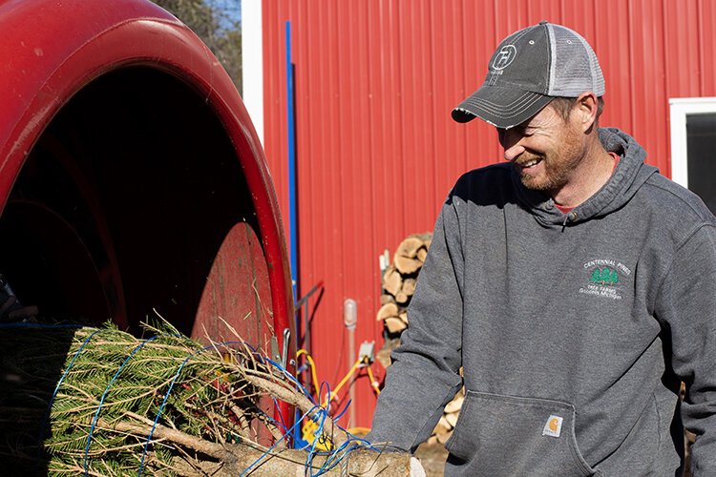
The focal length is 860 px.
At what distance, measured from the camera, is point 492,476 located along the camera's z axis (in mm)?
2389

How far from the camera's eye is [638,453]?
2.27m

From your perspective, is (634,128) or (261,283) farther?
(634,128)

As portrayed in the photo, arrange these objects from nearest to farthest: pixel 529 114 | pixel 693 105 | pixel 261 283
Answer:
1. pixel 529 114
2. pixel 261 283
3. pixel 693 105

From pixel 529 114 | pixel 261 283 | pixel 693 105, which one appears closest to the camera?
pixel 529 114

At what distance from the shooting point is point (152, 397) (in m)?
2.30

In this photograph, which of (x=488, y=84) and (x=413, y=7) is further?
(x=413, y=7)

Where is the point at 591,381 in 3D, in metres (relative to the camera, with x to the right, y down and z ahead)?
(0.62, 0.38, 2.26)

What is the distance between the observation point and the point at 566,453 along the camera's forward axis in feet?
7.47

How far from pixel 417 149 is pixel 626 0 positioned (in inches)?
74.3

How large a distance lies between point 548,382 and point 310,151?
487 centimetres

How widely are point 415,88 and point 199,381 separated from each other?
184 inches

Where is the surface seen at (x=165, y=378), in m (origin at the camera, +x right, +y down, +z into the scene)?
(-0.52, 0.38, 2.34)

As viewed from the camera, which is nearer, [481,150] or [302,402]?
[302,402]

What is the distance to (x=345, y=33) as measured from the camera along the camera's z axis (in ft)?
22.4

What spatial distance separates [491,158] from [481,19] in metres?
1.07

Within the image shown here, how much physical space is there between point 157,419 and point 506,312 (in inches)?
39.1

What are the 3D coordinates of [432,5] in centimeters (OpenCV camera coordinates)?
(58, -181, 664)

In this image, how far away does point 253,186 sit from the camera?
299 cm

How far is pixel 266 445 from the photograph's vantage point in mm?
2816

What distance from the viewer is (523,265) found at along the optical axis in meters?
2.38

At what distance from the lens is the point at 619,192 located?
7.45ft

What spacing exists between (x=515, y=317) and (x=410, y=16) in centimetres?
474
